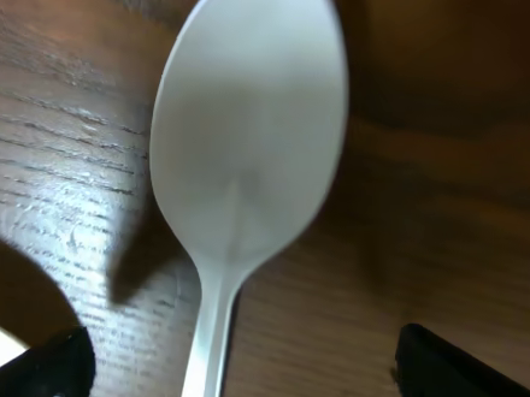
how far is the white spoon at x=247, y=156 away from the gripper tips
Answer:
50 mm
